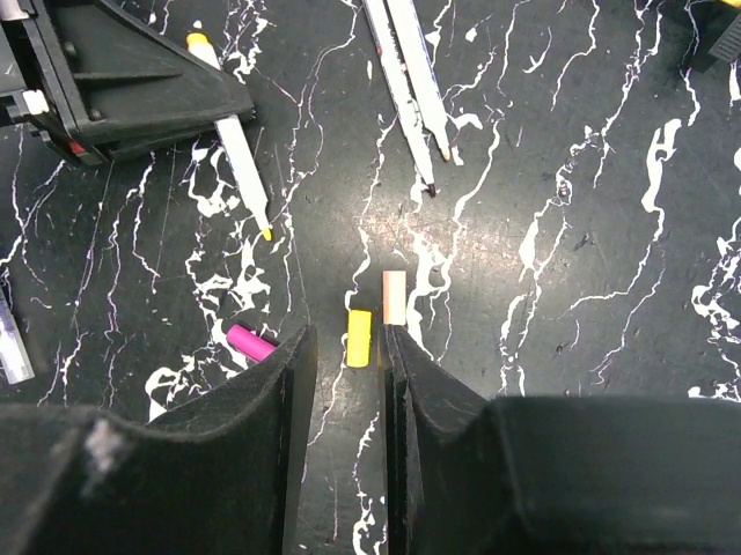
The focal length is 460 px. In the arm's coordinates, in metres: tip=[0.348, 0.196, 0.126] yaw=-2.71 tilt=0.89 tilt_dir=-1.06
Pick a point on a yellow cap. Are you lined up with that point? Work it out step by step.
Yellow cap: at (359, 318)
Spot straight below the gripper: (369, 313)
Offset right in the picture ≈ -0.004 m
Offset up in the picture ≈ -0.002 m
Picture right, in the arm's axes = (cos(yaw), sin(yaw)) = (cos(-2.71), sin(-2.71)) = (-0.908, -0.418)
Picture up, in the arm's axes = (-sin(yaw), cos(yaw)) = (0.418, -0.908)
Move = offset right * picture right + offset up * picture up = -0.004 * (-0.908, -0.418) + (-0.002) * (0.418, -0.908) = (0.003, 0.003) m
New position = tip + move = (0.348, 0.196) + (0.003, 0.003) = (0.351, 0.199) m
Length of the move = sqrt(0.003^2 + 0.003^2) = 0.004 m
Lined up (within 0.02 m)? 0.004 < 0.02, so yes
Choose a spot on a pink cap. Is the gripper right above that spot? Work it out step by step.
Pink cap: at (243, 340)
Spot straight below the gripper: (369, 313)
Offset right in the picture ≈ -0.070 m
Offset up in the picture ≈ -0.015 m
Picture right, in the arm's axes = (cos(yaw), sin(yaw)) = (cos(-2.71), sin(-2.71)) = (-0.908, -0.418)
Picture up, in the arm's axes = (-sin(yaw), cos(yaw)) = (0.418, -0.908)
Move = offset right * picture right + offset up * picture up = -0.070 * (-0.908, -0.418) + (-0.015) * (0.418, -0.908) = (0.057, 0.043) m
New position = tip + move = (0.348, 0.196) + (0.057, 0.043) = (0.405, 0.239) m
Length of the move = sqrt(0.057^2 + 0.043^2) = 0.071 m
Lined up (within 0.02 m)? 0.071 >= 0.02, so no
